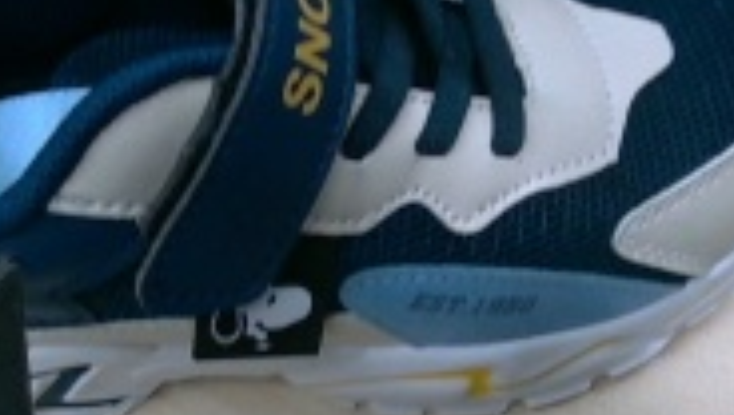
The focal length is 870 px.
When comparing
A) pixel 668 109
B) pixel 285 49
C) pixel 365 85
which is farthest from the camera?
pixel 668 109

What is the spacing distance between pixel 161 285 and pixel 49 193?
0.02 metres

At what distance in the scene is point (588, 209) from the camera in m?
0.16

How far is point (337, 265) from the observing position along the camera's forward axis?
14.3cm

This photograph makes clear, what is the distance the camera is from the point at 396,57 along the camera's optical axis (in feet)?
0.48

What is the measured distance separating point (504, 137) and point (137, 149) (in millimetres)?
64

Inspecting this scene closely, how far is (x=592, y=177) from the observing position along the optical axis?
15.7 cm

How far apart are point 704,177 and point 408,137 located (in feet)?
0.19

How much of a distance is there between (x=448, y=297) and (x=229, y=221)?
0.05 m

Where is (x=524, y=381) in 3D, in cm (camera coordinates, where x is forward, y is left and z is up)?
(17.5, -3.1, -3.5)

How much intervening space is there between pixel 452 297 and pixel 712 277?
5.9cm

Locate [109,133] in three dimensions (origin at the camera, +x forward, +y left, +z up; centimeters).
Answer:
(11.7, 3.5, 1.0)

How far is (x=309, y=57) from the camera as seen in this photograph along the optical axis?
12.3 centimetres

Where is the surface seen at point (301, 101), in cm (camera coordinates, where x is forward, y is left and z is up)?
(12.2, 0.9, 1.5)

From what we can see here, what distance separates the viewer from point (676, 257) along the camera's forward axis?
0.544 ft

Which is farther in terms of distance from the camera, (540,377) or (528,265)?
(540,377)

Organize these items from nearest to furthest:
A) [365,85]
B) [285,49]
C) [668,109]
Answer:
[285,49] < [365,85] < [668,109]

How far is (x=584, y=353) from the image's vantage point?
0.573 ft

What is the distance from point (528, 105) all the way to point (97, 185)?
0.08 m

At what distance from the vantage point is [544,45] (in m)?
0.16

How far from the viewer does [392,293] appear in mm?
149

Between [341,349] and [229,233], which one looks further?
[341,349]
